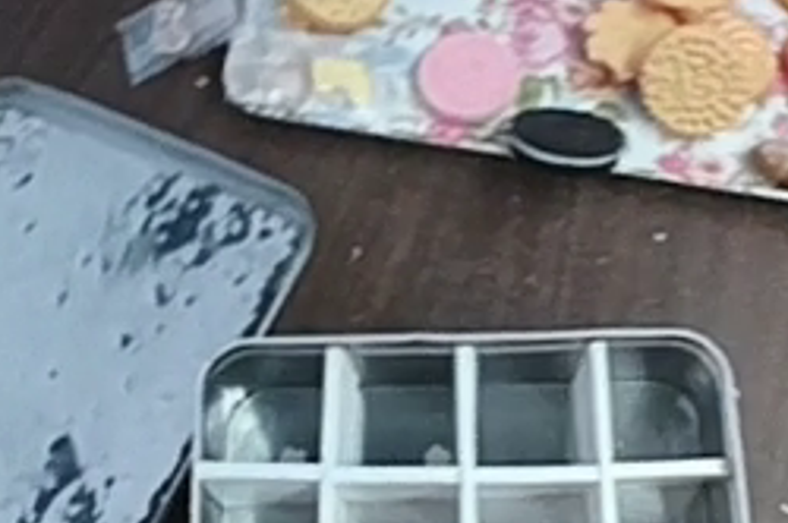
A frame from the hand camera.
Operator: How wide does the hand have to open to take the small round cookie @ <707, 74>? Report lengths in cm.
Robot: 4.7cm wide.
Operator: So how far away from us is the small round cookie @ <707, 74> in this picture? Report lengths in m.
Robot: Maybe 0.427m.
